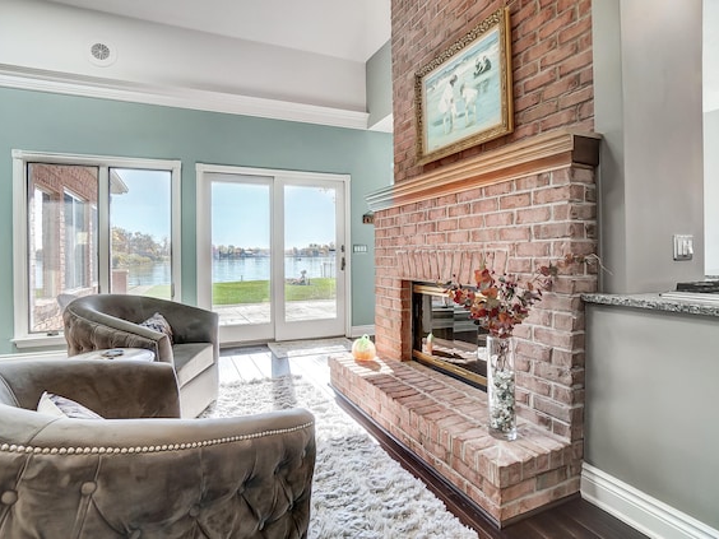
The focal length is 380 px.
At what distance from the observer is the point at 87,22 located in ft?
11.7

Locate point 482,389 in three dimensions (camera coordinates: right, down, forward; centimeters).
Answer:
(71, 69, 223)

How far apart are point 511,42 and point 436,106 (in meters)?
0.61

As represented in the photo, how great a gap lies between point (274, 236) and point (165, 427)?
3.90 metres

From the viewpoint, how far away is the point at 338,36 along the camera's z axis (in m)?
4.20

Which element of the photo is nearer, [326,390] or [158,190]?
[326,390]

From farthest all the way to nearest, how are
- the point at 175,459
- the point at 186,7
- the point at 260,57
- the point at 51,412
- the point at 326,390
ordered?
1. the point at 260,57
2. the point at 186,7
3. the point at 326,390
4. the point at 51,412
5. the point at 175,459

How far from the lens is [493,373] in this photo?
1.75 meters

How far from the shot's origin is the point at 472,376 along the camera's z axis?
232 cm

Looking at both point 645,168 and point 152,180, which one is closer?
point 645,168

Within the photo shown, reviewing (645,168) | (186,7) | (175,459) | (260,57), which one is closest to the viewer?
(175,459)

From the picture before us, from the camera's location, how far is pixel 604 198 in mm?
1662

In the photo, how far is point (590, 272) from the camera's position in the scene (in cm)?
168

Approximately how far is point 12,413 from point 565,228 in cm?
186

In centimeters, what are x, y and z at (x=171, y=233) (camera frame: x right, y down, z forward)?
(-203, -38, 399)

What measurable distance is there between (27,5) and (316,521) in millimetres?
4904

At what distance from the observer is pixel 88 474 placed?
621mm

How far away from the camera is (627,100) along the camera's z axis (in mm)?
1581

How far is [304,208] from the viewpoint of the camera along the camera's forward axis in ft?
15.3

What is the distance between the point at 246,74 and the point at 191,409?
11.8 feet

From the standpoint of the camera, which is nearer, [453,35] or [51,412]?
[51,412]

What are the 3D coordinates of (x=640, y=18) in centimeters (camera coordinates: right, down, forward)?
(116, -104, 162)

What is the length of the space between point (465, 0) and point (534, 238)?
161cm
